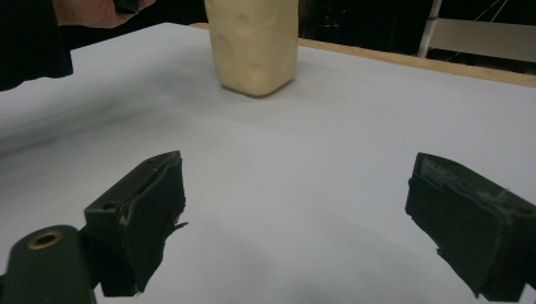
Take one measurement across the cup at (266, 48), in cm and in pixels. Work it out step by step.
True size ≈ 10.0 cm
Edge pixels: (211, 48), (297, 48)
Size in pixels = 297 − 211 = 86 px
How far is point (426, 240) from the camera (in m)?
0.170
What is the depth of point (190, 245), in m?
0.176
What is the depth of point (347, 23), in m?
1.831
